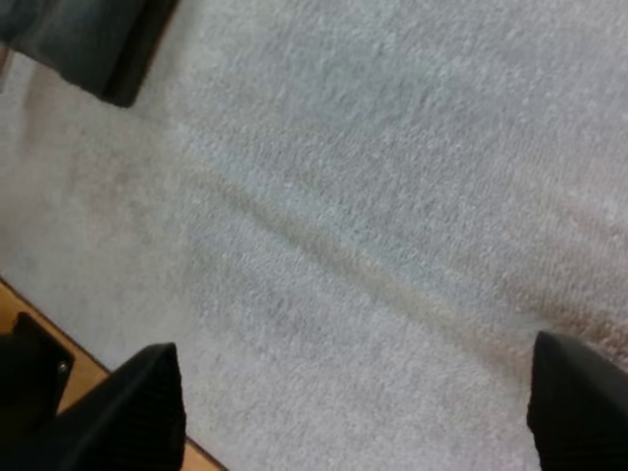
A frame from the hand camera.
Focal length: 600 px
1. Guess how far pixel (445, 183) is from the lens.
It's roughly 11.8 inches from the lens.
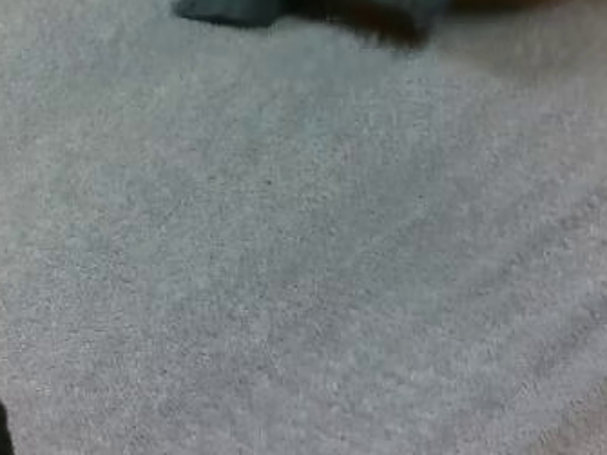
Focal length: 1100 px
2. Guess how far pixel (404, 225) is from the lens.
It's roughly 18.9 inches from the lens.
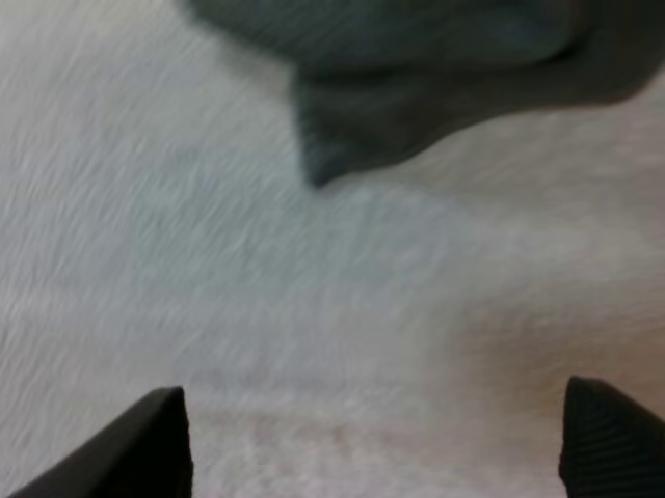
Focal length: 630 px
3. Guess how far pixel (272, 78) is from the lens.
It's roughly 13.4 inches from the lens.
